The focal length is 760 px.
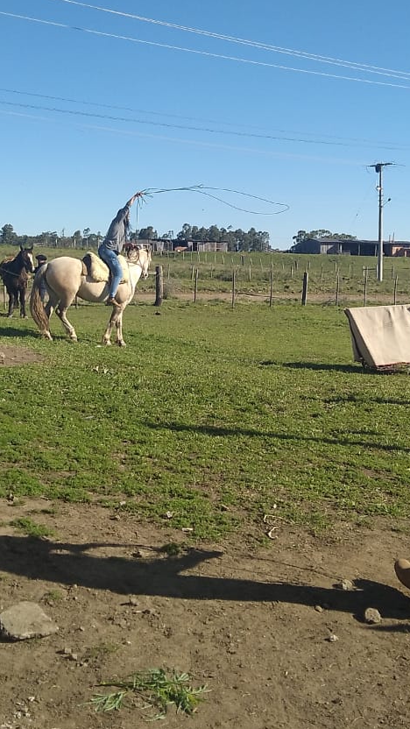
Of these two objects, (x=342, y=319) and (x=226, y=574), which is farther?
(x=342, y=319)

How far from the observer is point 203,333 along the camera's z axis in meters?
23.2

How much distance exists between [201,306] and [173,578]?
29.1 metres

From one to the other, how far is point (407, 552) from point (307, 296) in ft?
125

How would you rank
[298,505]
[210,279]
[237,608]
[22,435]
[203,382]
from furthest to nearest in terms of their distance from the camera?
[210,279]
[203,382]
[22,435]
[298,505]
[237,608]

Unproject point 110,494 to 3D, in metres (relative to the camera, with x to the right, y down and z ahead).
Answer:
(-0.93, 1.27, 7.65)

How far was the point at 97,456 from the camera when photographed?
8.77 m

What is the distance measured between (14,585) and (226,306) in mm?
29830

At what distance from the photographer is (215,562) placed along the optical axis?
6109 millimetres

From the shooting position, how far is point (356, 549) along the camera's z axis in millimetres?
6531

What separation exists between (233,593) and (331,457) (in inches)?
161

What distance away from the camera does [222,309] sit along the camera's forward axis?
33.4m

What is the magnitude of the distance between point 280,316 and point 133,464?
76.0ft

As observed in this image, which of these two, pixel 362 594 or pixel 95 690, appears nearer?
pixel 95 690

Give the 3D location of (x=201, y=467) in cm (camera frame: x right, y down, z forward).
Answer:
(-3, 114, 864)

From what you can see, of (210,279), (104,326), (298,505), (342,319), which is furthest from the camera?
(210,279)

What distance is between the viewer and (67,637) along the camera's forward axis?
4.86 metres

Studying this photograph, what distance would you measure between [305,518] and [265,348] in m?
13.5

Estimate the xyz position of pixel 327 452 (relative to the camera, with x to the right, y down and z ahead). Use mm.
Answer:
(1524, 1091, 9607)

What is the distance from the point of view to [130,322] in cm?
2587

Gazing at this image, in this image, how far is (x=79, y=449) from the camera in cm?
895

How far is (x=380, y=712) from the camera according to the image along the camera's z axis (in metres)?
4.22

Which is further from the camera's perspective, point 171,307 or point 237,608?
point 171,307
